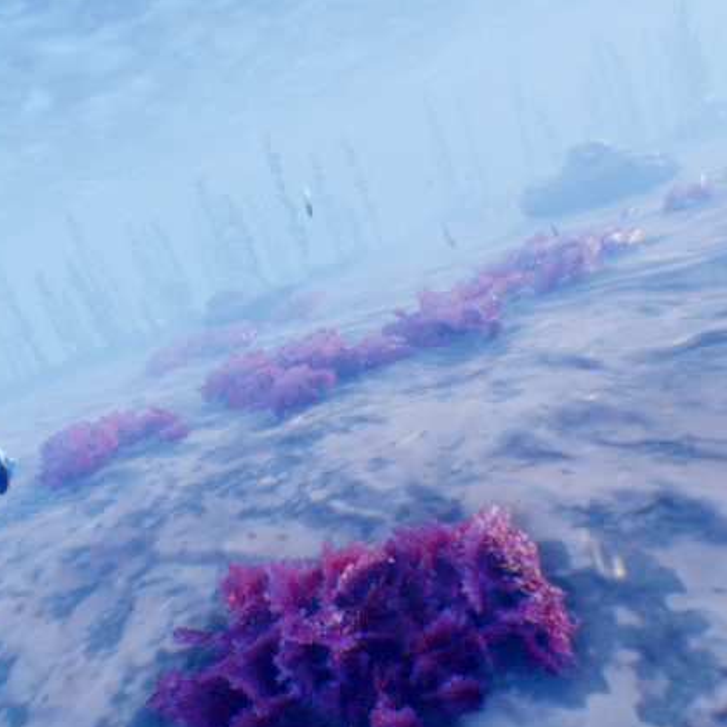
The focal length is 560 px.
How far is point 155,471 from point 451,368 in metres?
4.45

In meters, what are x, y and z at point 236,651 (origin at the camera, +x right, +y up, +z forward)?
(-0.82, -1.84, 3.44)

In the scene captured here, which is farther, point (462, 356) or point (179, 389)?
point (179, 389)

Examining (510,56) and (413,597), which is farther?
(510,56)

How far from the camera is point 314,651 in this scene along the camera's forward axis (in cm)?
347

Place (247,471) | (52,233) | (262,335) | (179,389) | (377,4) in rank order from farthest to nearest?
(52,233)
(377,4)
(262,335)
(179,389)
(247,471)

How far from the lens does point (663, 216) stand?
13.8 meters

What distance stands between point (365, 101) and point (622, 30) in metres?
38.4

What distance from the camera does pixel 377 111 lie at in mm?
62587

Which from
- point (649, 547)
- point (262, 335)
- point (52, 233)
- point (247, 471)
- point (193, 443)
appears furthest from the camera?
point (52, 233)

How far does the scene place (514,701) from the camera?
9.69 feet

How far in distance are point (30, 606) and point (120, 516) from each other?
1470mm

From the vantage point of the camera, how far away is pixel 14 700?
4082mm

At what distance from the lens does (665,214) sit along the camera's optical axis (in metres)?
13.9

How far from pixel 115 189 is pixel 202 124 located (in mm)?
15387

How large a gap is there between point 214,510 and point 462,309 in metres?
4.97

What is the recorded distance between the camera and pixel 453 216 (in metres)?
40.7

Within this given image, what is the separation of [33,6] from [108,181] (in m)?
30.1

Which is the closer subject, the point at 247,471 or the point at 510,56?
the point at 247,471

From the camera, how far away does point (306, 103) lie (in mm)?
46148

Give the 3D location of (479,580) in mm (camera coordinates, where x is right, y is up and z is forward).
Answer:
(661, -1272, 3297)

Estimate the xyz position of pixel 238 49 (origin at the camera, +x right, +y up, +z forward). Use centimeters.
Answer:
(-671, 1649, 2907)

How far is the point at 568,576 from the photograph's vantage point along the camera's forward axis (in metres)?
3.45
